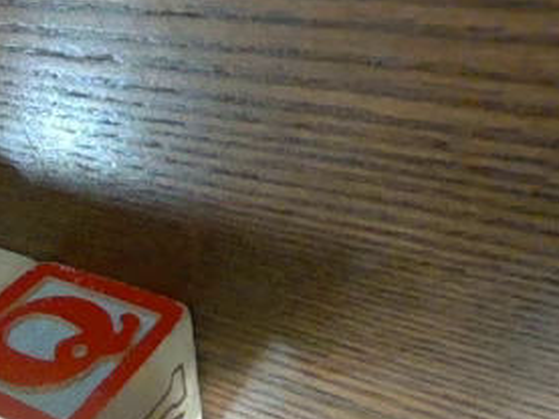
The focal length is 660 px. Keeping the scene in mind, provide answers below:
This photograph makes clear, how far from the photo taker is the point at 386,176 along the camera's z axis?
2.86 inches

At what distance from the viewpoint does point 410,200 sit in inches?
2.88

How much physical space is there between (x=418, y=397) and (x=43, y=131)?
63 millimetres

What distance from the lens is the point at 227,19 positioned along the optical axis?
0.233ft

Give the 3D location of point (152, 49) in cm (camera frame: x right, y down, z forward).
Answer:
(-1.5, -1.9, 7.7)

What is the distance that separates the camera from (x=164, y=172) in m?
0.09

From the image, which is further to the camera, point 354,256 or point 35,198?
point 35,198

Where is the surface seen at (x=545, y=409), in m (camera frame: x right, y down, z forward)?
(0.030, 0.023, 0.079)

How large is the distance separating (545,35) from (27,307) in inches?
2.99

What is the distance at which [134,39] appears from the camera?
77 mm

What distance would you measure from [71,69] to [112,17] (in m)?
0.01

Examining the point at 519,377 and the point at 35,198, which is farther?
the point at 35,198

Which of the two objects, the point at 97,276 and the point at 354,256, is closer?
the point at 354,256

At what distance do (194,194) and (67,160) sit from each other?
21 millimetres

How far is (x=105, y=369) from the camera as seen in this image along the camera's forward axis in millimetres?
85

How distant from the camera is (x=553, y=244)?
69 millimetres

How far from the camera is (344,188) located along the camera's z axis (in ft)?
0.25

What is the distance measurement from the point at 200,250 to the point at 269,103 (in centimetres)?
2.6

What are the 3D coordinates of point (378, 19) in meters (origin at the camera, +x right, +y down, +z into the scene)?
(0.009, -0.018, 0.065)

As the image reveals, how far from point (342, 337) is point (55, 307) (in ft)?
0.14

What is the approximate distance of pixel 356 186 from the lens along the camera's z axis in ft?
0.25
